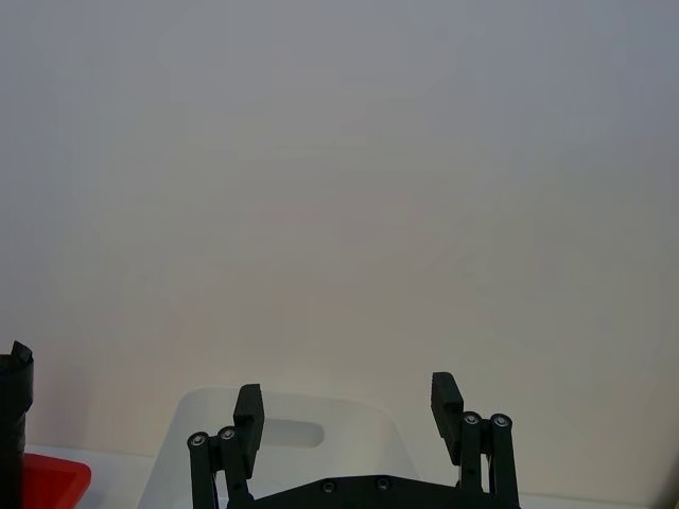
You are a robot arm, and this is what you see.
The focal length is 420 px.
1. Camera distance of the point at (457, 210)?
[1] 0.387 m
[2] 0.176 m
1
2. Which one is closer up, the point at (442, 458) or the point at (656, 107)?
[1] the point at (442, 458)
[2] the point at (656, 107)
2
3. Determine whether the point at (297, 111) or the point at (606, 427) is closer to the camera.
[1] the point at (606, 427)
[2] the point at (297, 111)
2
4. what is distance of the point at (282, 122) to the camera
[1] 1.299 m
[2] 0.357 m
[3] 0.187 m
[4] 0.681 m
2
